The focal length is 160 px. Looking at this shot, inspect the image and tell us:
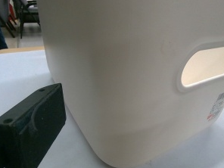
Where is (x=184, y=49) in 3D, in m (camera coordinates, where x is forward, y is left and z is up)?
(0.098, -0.045, 0.021)

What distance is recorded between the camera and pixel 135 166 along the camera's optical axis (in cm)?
15.7

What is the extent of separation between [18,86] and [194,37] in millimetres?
271

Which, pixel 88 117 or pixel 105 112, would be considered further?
pixel 88 117

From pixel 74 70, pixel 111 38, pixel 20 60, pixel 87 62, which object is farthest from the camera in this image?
pixel 20 60

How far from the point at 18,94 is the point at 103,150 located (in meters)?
0.18

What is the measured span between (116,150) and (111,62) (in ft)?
0.26

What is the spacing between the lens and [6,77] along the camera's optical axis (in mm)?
300

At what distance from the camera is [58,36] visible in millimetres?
158

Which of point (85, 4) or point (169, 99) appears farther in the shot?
point (169, 99)

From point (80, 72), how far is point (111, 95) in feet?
0.11

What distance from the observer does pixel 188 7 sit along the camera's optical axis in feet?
0.27

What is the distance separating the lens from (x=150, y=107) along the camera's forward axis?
11.3 centimetres

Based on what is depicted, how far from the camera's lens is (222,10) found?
0.315 feet

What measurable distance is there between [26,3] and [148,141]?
2680mm

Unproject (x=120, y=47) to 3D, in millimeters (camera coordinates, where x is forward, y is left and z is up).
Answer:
(86, -5, 19)

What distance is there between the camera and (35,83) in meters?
0.28

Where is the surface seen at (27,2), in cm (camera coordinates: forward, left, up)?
(229.4, 110.7, 107.7)

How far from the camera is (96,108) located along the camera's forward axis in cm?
11.8

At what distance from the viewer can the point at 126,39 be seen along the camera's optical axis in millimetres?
83

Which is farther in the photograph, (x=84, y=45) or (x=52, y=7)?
(x=52, y=7)

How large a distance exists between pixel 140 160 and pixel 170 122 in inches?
1.85

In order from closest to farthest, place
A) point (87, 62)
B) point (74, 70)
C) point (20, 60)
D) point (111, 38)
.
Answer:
point (111, 38)
point (87, 62)
point (74, 70)
point (20, 60)
